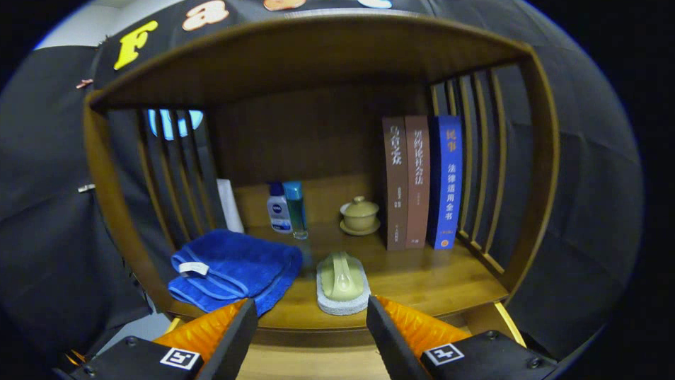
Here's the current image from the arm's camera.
For the desk at x=419, y=281 versus the point at x=257, y=286, closer to the camera is the point at x=257, y=286.
The small lidded tea cup at x=360, y=216 sits deeper in the scene than the point at x=480, y=313, by 18.2 cm.
The distance of the desk at x=419, y=281 from the point at x=247, y=144 is about 48.7 cm.
The z-distance from the camera to the folded blue towel at x=233, y=270 is 28.3 cm.
Of the white bottle at x=277, y=208 and the point at x=469, y=69, nearest the camera position is the point at x=469, y=69.
Looking through the camera, the scrubbing brush at x=341, y=284 is about 27.3 cm away.
